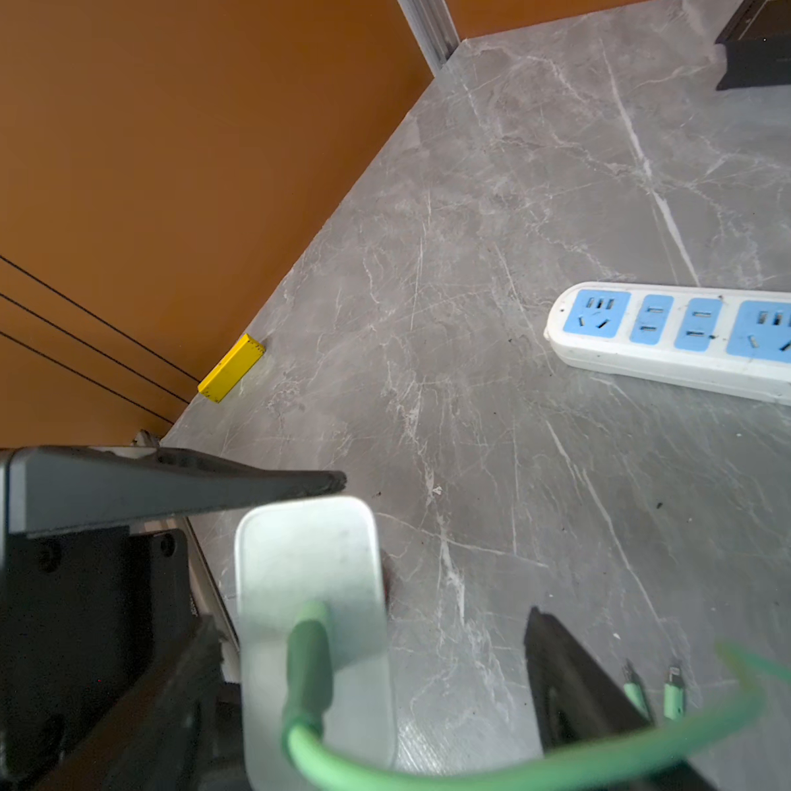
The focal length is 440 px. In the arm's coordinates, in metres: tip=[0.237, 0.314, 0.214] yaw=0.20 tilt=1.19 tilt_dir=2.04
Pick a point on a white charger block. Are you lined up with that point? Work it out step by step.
White charger block: pixel (308, 569)
Where the gripper would land if lowered vertically: (376, 639)
Offset right in the picture ≈ -0.007 m
Offset up in the picture ≈ 0.012 m
Picture right, in the arm's axes = (cos(yaw), sin(yaw)) = (cos(0.20), sin(0.20)) = (0.980, 0.199)
Picture up, in the arm's axes = (-sin(yaw), cos(yaw)) = (-0.199, 0.980)
Move = offset right × picture right + offset up × picture up = -0.007 × (0.980, 0.199) + 0.012 × (-0.199, 0.980) = (-0.009, 0.010) m
New position = tip + move = (0.237, 0.314) + (-0.009, 0.010) = (0.228, 0.324) m
Length of the move = √((-0.009)² + 0.010²) = 0.013 m
Lined up (within 0.02 m)? 0.013 < 0.02, so yes
